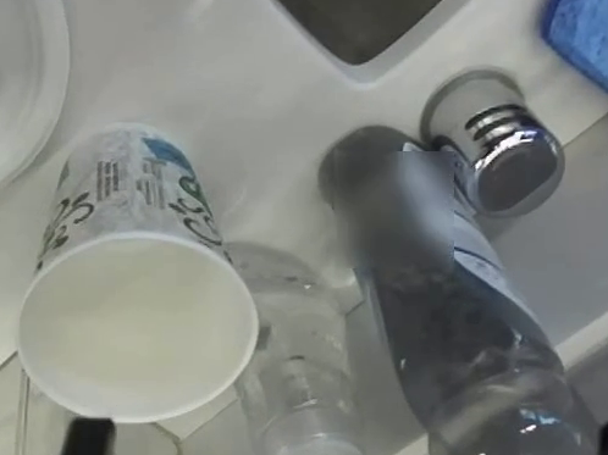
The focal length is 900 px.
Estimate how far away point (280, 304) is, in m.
0.41
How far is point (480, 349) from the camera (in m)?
0.30
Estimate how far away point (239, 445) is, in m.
0.48
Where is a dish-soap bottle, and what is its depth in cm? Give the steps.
Pixel: (509, 425)
Opposite edges: (412, 409), (544, 334)
Apparent size = sqrt((544 - 412)**2 + (409 - 334)**2) = 152 px
Real size ~ 5.0 cm
Depth = focal length * real size / apparent size = 900 * 5.0 / 152 = 29.6 cm
